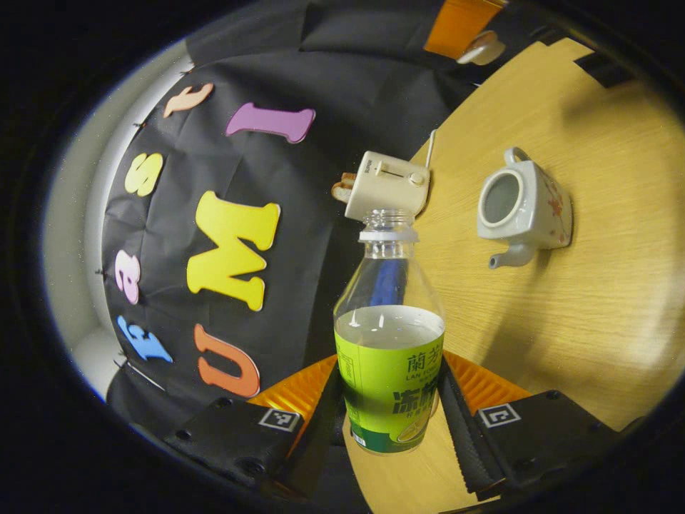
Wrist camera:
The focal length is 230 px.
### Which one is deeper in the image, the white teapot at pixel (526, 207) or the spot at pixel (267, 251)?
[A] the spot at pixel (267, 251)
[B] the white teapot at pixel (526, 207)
A

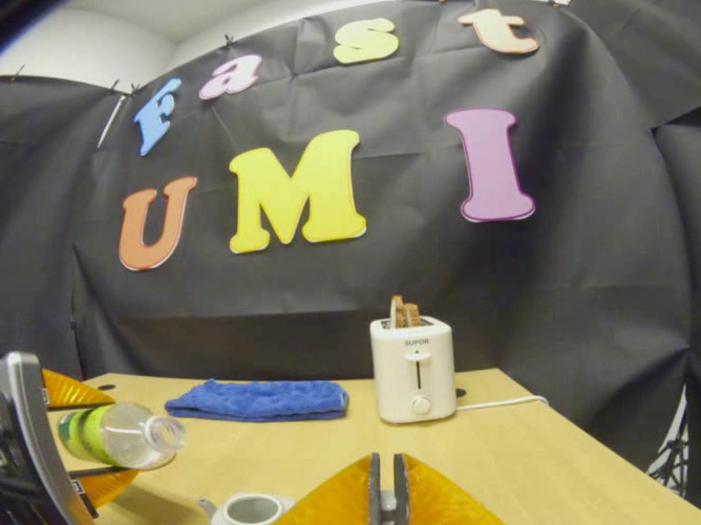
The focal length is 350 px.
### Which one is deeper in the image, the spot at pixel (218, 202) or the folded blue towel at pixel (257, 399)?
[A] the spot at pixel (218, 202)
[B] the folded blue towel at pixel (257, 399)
A

